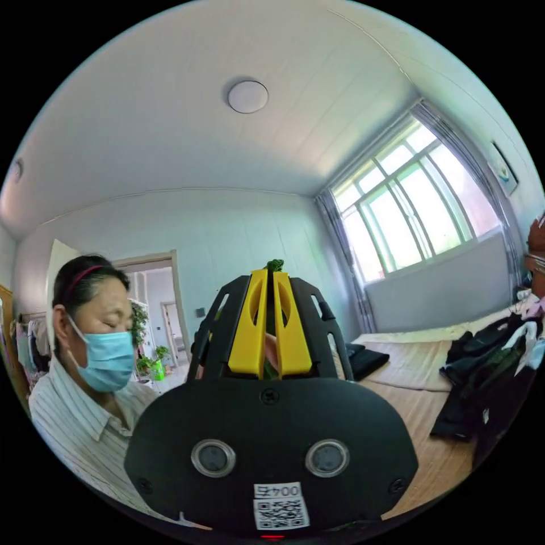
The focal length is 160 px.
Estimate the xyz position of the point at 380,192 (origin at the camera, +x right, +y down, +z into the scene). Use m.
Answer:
(1.946, -1.563, 2.299)

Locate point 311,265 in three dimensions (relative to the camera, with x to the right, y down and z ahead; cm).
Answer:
(68.0, -22.5, 284.2)

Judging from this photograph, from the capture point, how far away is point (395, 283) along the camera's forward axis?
224.6cm

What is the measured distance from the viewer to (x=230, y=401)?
43 mm

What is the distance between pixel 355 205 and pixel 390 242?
1.051 metres

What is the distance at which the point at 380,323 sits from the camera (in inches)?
99.14

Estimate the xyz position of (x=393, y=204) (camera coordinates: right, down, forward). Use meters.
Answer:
(2.076, -1.276, 2.146)

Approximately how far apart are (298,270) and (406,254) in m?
1.922

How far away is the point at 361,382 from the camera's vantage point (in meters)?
1.013

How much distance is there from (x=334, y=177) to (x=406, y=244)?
204.7 cm

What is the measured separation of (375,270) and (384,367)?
2070mm

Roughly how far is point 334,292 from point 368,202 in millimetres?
1882

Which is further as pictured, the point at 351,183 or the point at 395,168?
the point at 351,183

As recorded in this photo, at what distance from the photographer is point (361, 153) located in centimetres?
217.5

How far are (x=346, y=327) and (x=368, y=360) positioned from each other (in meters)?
1.584

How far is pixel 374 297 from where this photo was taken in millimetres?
2624

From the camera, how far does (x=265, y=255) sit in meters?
2.574

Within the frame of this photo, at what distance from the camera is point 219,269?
2233 mm

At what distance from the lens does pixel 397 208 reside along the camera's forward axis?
6.843ft
